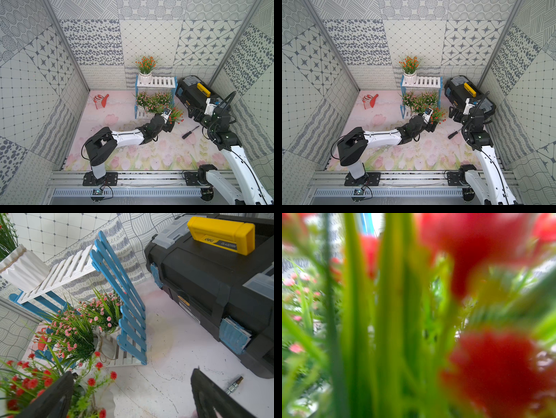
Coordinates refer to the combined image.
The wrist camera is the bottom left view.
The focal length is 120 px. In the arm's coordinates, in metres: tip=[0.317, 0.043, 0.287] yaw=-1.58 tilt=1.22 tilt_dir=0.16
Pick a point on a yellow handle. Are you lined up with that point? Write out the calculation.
Yellow handle: pixel (221, 232)
Spot straight below the gripper: (180, 407)
Offset right in the image ≈ 0.156 m
Offset up in the image ≈ 0.213 m
Image right, in the arm's axes = (cos(yaw), sin(yaw)) = (cos(-1.58), sin(-1.58)) = (-0.009, -1.000)
Image up, in the arm's axes = (-sin(yaw), cos(yaw)) = (1.000, -0.009)
Move = offset right * image right + offset up * image up = 0.156 * (-0.009, -1.000) + 0.213 * (1.000, -0.009) = (0.212, -0.158) m
New position = tip + move = (0.317, 0.043) + (0.212, -0.158) = (0.529, -0.115) m
Length of the move = sqrt(0.212^2 + (-0.158)^2) = 0.264 m
Lined up (within 0.02 m)? 0.264 >= 0.02, so no
